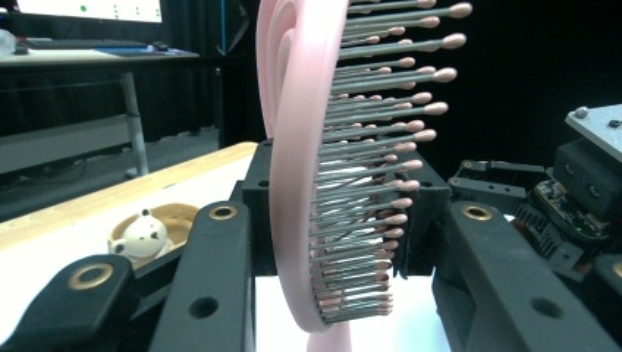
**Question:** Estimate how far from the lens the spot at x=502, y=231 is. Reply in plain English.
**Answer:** Somewhere near 0.070 meters.

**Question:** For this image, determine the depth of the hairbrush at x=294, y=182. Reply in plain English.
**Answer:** Maybe 0.066 meters.

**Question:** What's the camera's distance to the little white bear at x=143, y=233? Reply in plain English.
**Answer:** 0.210 meters or so.

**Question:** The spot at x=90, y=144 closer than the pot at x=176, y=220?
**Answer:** no

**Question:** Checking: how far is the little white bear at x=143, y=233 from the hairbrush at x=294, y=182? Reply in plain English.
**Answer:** My estimate is 0.184 meters.

